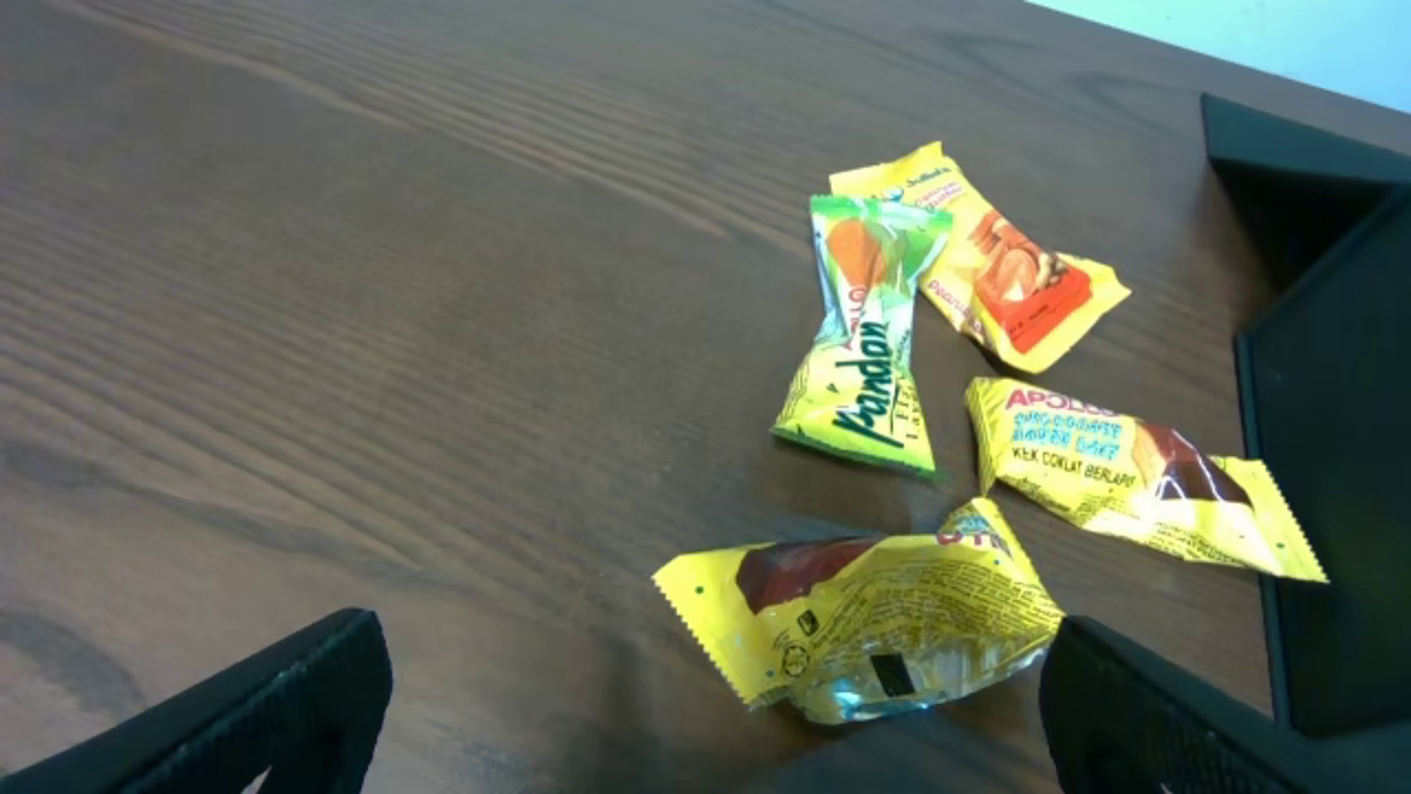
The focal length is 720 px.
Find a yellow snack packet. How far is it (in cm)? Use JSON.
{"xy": [865, 627], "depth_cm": 18.1}
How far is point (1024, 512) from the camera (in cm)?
24.7
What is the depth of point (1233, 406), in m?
0.29
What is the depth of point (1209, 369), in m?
0.30
